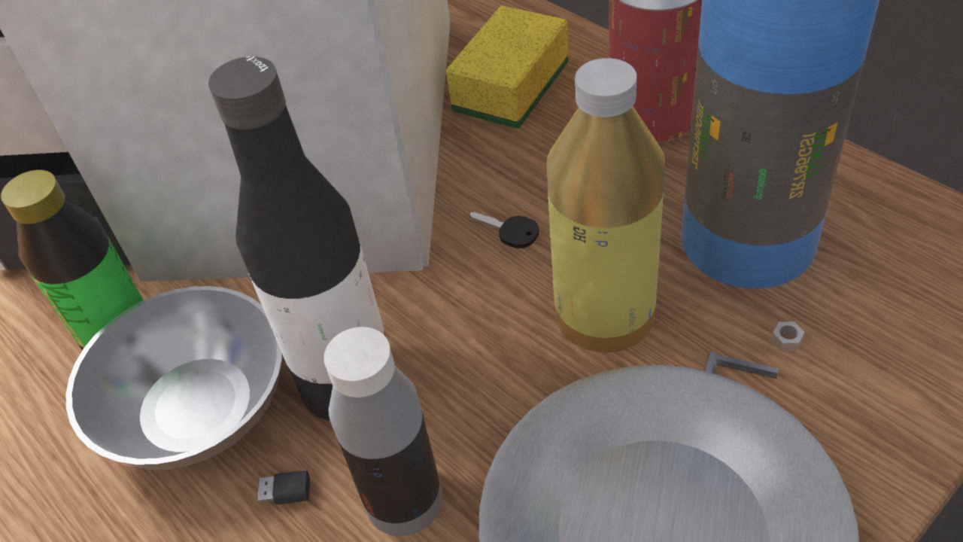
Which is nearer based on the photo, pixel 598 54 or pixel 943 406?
pixel 943 406

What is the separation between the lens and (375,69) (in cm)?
51.9

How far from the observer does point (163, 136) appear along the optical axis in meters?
0.560

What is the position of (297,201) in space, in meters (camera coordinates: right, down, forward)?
(-0.087, -0.033, 0.451)

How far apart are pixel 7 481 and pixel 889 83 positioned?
1889 mm

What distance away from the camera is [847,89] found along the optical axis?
0.501 meters

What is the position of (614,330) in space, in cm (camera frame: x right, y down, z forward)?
(7.9, 3.5, 56.6)

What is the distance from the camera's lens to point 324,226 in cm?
46.4

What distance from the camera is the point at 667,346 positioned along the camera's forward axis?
1.908ft

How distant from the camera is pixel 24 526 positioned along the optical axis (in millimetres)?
541

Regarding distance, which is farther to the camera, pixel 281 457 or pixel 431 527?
pixel 281 457

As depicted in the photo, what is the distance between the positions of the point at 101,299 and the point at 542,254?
0.922 feet

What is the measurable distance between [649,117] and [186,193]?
0.323 meters

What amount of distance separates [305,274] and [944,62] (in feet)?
6.323

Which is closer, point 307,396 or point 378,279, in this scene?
point 307,396

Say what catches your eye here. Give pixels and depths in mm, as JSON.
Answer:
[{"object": "bottle", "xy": [292, 229], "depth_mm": 456}, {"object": "plug", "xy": [285, 488], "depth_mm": 530}]

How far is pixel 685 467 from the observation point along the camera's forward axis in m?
0.522

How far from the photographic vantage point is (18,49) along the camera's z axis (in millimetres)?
516
